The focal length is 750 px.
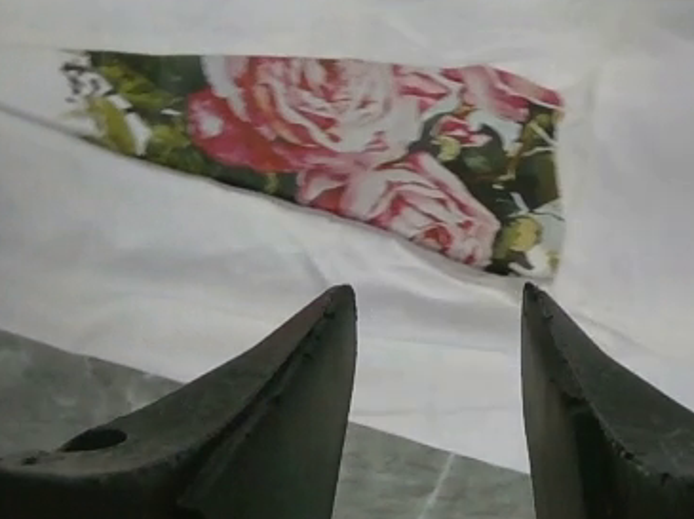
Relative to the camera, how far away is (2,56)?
0.956ft

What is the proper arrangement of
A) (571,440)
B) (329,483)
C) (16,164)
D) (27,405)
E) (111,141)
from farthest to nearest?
(27,405)
(16,164)
(111,141)
(329,483)
(571,440)

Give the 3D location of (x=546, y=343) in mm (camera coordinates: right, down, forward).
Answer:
(29, 12, 107)

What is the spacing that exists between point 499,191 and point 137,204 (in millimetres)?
145

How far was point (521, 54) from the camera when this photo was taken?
21.2cm

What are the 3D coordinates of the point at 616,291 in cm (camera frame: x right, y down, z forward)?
(8.9, 1.1, 23.9)

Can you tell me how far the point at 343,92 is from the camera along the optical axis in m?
0.24

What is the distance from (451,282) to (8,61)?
0.600 ft

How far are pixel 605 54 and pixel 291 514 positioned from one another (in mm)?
159

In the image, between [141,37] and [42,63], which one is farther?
[42,63]

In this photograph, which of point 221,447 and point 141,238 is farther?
point 141,238

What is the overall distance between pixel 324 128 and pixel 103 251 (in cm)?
12.3

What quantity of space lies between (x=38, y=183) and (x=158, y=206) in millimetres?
55

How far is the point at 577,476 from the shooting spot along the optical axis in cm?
6.8

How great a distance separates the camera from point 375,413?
0.31 metres

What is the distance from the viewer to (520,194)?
0.772 feet

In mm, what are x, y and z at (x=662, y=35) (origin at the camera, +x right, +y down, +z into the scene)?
(87, -62, 193)

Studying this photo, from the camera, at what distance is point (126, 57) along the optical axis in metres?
0.27

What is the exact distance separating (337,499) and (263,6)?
21.9 centimetres

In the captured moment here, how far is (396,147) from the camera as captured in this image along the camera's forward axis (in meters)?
0.24

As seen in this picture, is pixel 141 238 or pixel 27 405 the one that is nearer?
pixel 141 238

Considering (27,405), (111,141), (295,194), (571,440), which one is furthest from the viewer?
(27,405)

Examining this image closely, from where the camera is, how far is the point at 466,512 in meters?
0.32
